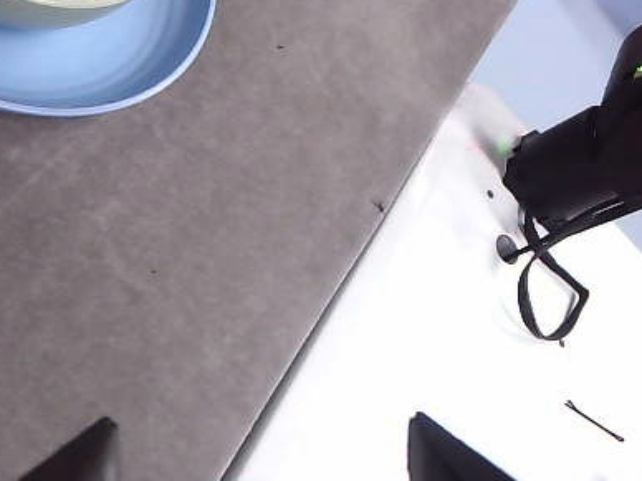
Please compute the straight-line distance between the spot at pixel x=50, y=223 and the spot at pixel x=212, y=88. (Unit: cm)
About 12.0 centimetres.
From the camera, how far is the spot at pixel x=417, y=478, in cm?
About 11.3 centimetres.
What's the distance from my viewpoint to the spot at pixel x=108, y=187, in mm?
About 331 millimetres.
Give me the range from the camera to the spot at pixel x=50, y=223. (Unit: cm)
About 30.9 centimetres.
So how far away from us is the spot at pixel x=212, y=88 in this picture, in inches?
About 15.2 inches.
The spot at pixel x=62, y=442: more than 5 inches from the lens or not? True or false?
True.
